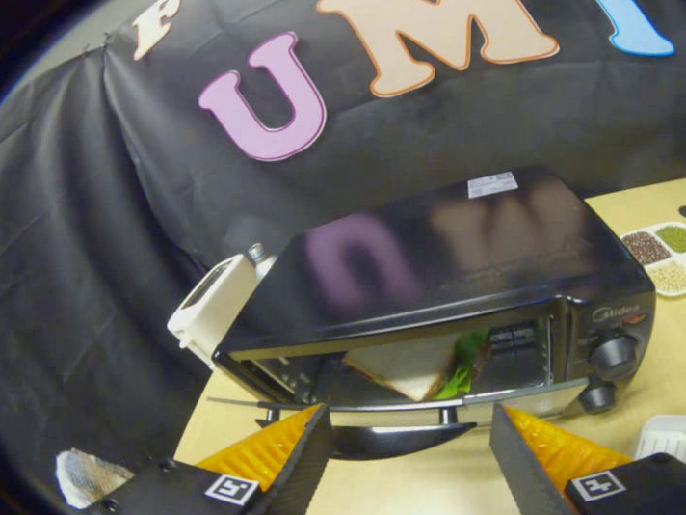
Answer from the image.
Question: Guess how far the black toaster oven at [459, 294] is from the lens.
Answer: 174 mm

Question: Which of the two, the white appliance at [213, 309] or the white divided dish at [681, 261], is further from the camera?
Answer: the white appliance

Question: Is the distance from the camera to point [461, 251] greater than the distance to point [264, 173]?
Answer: no

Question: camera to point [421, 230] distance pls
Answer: 265 mm

